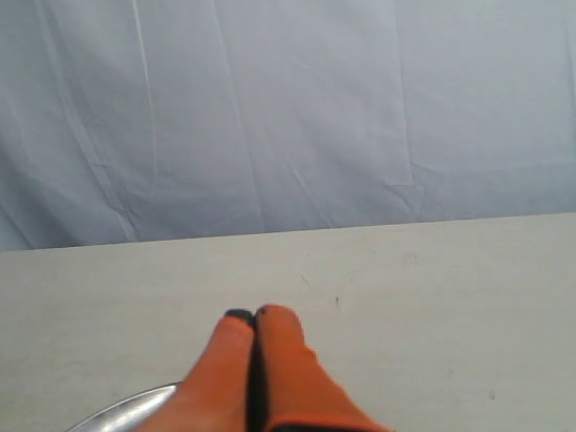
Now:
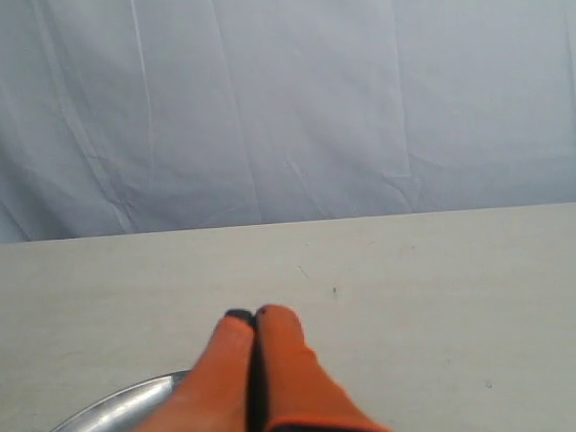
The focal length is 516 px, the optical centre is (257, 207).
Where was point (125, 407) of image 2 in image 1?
[127, 416]
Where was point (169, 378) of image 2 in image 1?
[171, 388]
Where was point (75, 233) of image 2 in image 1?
[78, 241]
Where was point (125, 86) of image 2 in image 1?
[128, 95]
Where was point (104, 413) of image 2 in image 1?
[106, 423]
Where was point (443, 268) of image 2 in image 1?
[446, 277]
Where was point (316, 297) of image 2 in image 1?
[318, 306]
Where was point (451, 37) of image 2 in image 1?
[453, 46]
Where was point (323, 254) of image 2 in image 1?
[326, 263]
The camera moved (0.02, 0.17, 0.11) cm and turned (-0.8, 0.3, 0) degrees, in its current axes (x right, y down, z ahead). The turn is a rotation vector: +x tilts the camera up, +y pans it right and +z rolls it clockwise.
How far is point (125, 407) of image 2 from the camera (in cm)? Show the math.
Match in image 1: (127, 416)
Lens distortion: small
With the camera's turn undone = (127, 416) rotated by (0.8, -0.3, 0) degrees = (125, 408)
Shift in y = 408 - 407 = 1 px, too small to triangulate
Depth ~ 41.6 cm
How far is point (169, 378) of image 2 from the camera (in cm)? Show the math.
Match in image 1: (171, 388)
Lens distortion: small
With the camera's turn undone = (171, 388) rotated by (0.8, -0.3, 0) degrees = (169, 380)
Shift in y = 380 - 378 = 2 px, too small to triangulate
Depth ~ 43.3 cm
